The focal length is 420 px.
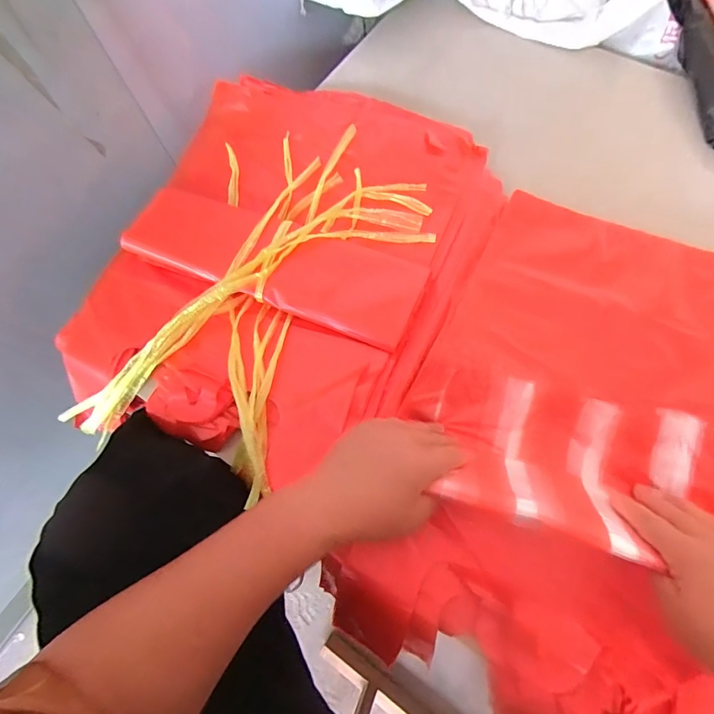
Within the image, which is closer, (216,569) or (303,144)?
(216,569)

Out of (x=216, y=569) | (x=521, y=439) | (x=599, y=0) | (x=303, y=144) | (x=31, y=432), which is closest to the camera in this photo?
(x=216, y=569)

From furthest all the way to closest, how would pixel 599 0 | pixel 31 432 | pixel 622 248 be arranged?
pixel 31 432 → pixel 599 0 → pixel 622 248

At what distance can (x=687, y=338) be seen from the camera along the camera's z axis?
1.401 ft

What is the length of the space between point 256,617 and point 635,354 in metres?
0.426

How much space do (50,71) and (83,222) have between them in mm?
357

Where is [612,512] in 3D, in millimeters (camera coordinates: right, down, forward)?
(223, 136, 370)

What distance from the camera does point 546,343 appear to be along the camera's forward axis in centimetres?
45.0

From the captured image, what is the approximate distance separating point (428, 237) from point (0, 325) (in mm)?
634

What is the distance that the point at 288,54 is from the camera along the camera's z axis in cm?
71.7

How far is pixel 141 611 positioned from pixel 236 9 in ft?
2.454

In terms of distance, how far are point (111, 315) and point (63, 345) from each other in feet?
0.271

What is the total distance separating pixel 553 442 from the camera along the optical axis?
1.360 ft

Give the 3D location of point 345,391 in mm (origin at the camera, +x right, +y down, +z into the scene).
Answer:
(-12, 37, 447)

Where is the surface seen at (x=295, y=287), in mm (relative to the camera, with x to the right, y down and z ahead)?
(-69, -79, 480)

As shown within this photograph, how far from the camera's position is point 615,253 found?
0.473 metres

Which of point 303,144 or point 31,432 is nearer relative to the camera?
point 303,144

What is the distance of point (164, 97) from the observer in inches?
22.06

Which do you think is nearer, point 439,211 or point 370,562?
point 370,562

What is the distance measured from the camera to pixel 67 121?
0.466 metres

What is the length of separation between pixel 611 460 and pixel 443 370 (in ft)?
0.600

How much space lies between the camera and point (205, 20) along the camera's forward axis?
57.5 centimetres

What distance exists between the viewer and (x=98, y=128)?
1.632ft
